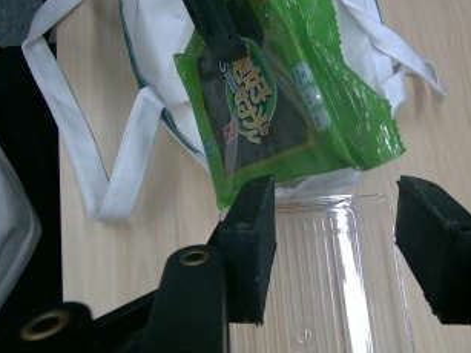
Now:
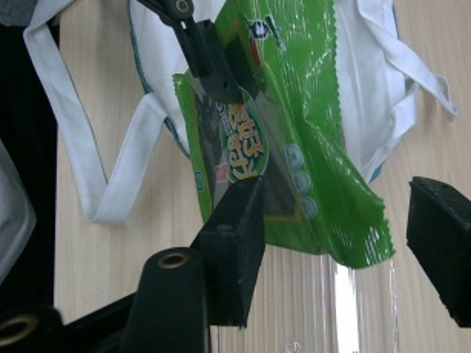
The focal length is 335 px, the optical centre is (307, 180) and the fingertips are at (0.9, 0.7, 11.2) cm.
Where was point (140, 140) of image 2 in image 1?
[139, 134]
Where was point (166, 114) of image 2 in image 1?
[163, 105]
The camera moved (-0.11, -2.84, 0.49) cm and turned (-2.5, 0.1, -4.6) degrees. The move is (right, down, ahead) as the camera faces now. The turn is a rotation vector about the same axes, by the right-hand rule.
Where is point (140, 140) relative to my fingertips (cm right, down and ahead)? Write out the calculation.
In image 1: (139, 134)
Lens distortion: small
With the camera's turn undone = (139, 134) rotated by (2.5, -0.1, 4.6) degrees = (142, 105)
Disparity in y = 105 - 140 = -35 px
Pixels from centre = 105 - 180 = -75 px
Depth = (focal length × move down - pixels from centre × move ahead) / disparity = (335 × (-2.84) - (-75) × 0.49) / (-35) = (-951.4 - (-36.75)) / (-35) = -914.65 / (-35) = 26.1 cm
Right of the camera = (x - centre x) × depth / focal length = (140 - 307) × 26.1 / 335 = -13.0 cm
Down from the camera = (y - centre y) × depth / focal length = (140 - 180) × 26.1 / 335 = -3.1 cm
From the fingertips = (right, down, depth) - fingertips = (-13.0, -3.1, 26.1) - (0.9, 0.7, 11.2) = (-13.9, -3.8, 14.9) cm
Between the fingers? no
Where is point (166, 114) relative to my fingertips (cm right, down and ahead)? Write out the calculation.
In image 1: (163, 105)
Lens distortion: small
With the camera's turn undone = (163, 105) rotated by (2.5, -0.1, 4.6) degrees = (168, 78)
Disparity in y = 78 - 114 = -36 px
Pixels from centre = 78 - 180 = -102 px
Depth = (focal length × move down - pixels from centre × move ahead) / disparity = (335 × (-2.84) - (-102) × 0.49) / (-36) = (-951.4 - (-49.98)) / (-36) = -901.42 / (-36) = 25.0 cm
Right of the camera = (x - centre x) × depth / focal length = (166 - 307) × 25.0 / 335 = -10.5 cm
Down from the camera = (y - centre y) × depth / focal length = (114 - 180) × 25.0 / 335 = -4.9 cm
From the fingertips = (right, down, depth) - fingertips = (-10.5, -4.9, 25.0) - (0.9, 0.7, 11.2) = (-11.4, -5.6, 13.8) cm
Between the fingers? no
